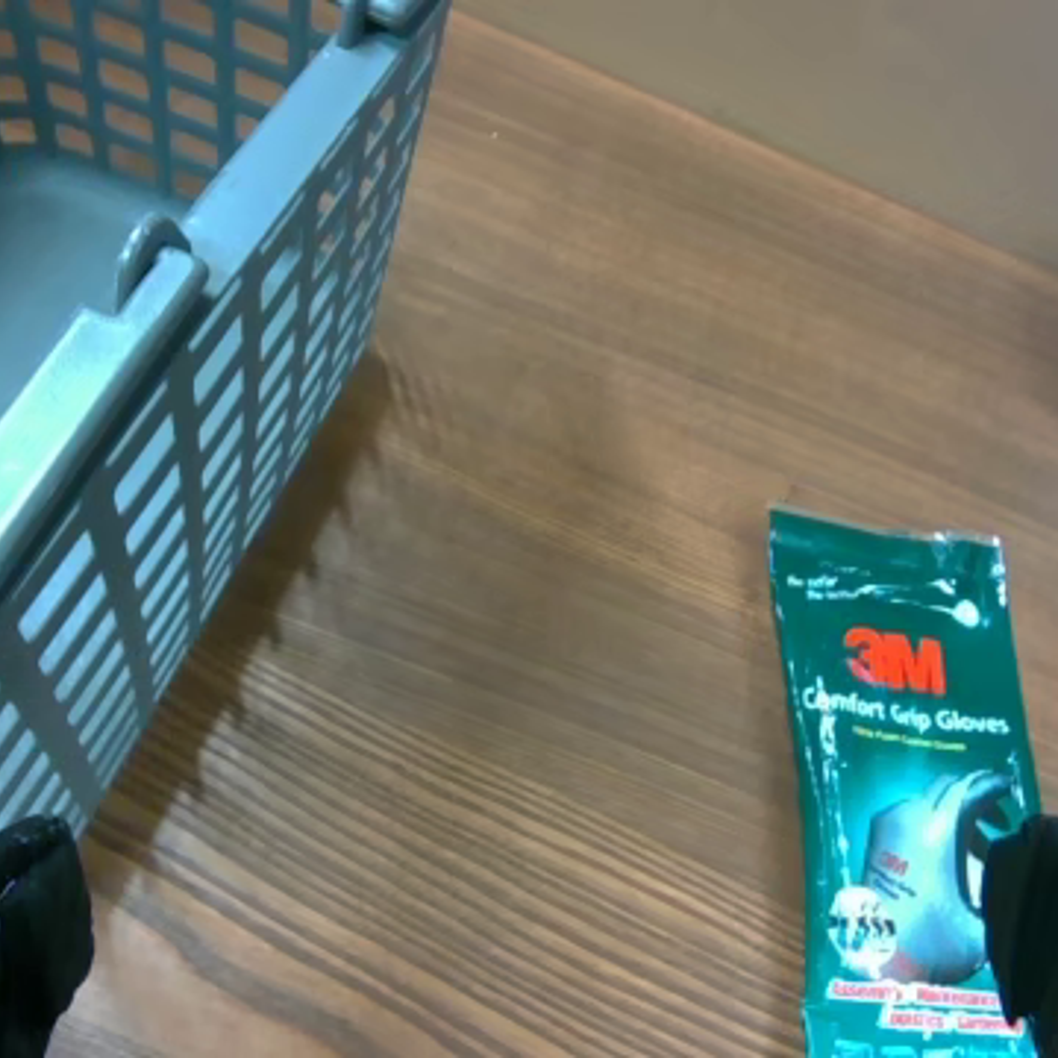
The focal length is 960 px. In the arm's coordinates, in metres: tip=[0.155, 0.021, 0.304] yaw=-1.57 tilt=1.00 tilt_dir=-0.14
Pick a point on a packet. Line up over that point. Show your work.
Packet: at (915, 777)
Spot straight below the gripper: (366, 1024)
Error right in the image ≈ 0.246 m
Error up in the image ≈ 0.108 m
Image right, in the arm's axes = (cos(yaw), sin(yaw)) = (cos(-1.57), sin(-1.57)) = (0.001, -1.000)
Image up, in the arm's axes = (-sin(yaw), cos(yaw)) = (1.000, 0.001)
Move = error right × image right + error up × image up = 0.246 × (0.001, -1.000) + 0.108 × (1.000, 0.001) = (0.108, -0.246) m
New position = tip + move = (0.155, 0.021) + (0.108, -0.246) = (0.263, -0.225) m
Length of the move = √(0.108² + (-0.246)²) = 0.269 m
Lined up already (within 0.02 m)? 0.269 ≥ 0.02, so no
